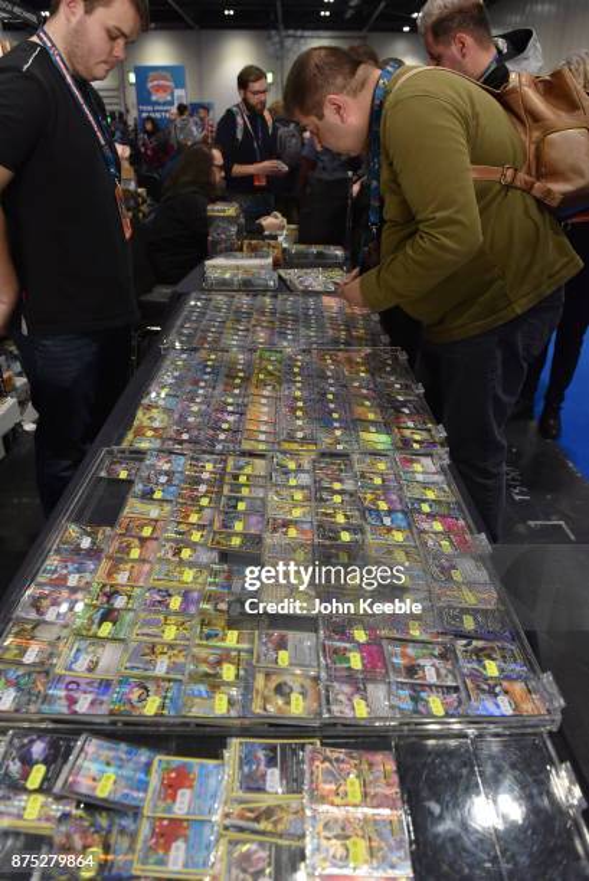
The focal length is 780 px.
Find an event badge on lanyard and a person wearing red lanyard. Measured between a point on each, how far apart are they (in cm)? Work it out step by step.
Event badge on lanyard: pixel (95, 128), depth ≈ 190.5 cm
Person wearing red lanyard: pixel (249, 147), depth ≈ 428.3 cm
Offset across the image ≈ 88.0 cm
Depth offset = 428.3 - 190.5 = 237.8 cm
Distance = √(offset across the image² + depth offset²) = √(88.0² + 237.8²) = 253.6 cm
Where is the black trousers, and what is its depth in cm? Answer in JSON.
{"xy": [486, 399], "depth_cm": 201.5}
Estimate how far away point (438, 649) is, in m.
1.297
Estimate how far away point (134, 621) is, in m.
1.313
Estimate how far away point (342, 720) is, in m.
1.185
